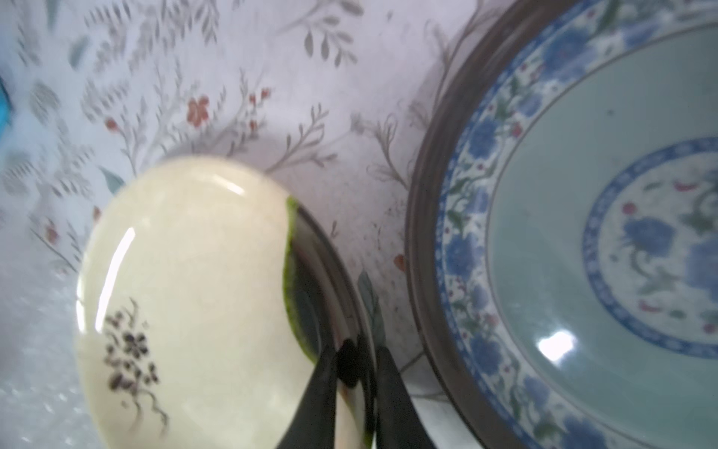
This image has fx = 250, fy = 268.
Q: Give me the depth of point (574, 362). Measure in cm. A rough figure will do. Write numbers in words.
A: seven centimetres
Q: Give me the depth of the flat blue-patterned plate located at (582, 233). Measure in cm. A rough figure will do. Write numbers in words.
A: seven centimetres
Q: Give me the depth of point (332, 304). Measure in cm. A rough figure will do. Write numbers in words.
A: nine centimetres
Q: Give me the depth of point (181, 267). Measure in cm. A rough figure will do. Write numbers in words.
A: twelve centimetres
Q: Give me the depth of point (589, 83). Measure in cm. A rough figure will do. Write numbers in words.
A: seven centimetres
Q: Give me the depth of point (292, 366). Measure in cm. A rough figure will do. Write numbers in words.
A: ten centimetres
